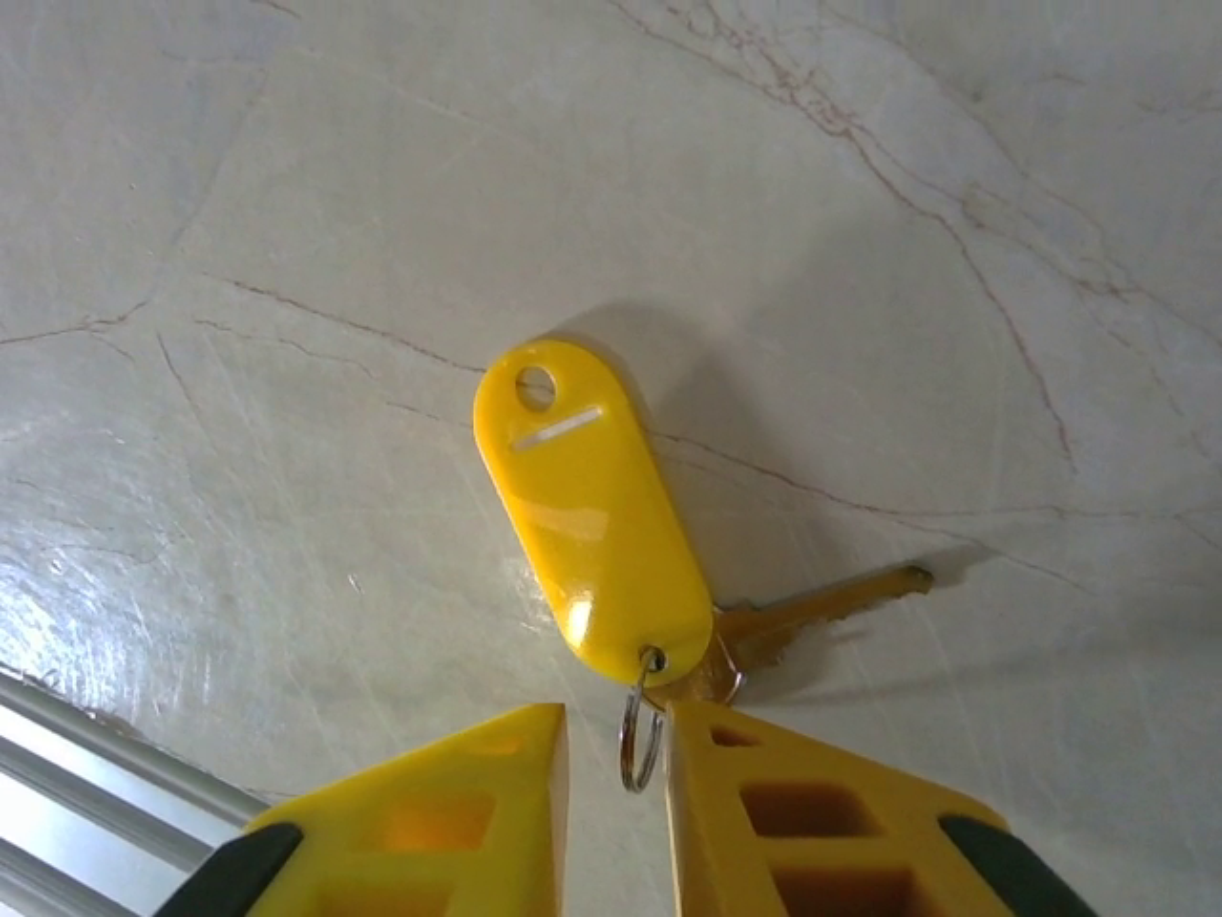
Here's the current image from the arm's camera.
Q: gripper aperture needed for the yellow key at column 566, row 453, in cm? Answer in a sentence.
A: From the image, the width of the yellow key at column 566, row 453 is estimated at 2.1 cm.
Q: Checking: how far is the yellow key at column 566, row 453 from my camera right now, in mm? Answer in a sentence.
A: The distance from the camera to the yellow key at column 566, row 453 is 98 mm.
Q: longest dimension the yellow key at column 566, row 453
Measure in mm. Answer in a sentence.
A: Judging from the image, the yellow key at column 566, row 453 is about 48 mm long.
